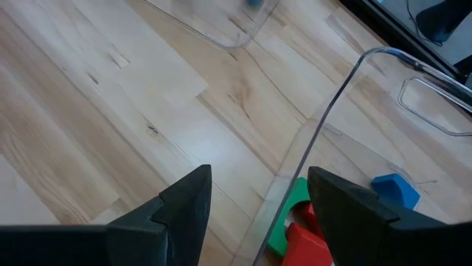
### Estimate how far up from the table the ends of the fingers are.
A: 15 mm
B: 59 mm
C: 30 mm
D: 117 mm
D

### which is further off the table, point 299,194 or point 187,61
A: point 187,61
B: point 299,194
B

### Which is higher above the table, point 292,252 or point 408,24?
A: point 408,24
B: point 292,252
B

